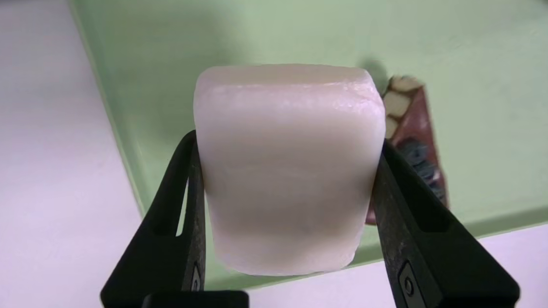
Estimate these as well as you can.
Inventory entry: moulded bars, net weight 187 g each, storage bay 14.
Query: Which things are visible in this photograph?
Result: Gripper fingers, a whitish block, a pale green tray-like surface and a reddish wedge-shaped item
Query: Give me the range from the camera to the white soap bar @ (286, 168). (in centimetres) Roughly is fine.
Result: 11
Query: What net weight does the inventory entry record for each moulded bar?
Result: The inventory entry records a net weight of 187 g for each moulded bar.
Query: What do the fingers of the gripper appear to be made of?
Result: Dark plastic
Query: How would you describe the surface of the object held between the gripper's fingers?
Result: It is mostly smooth, with faint pinkish mottling near its upper edge.
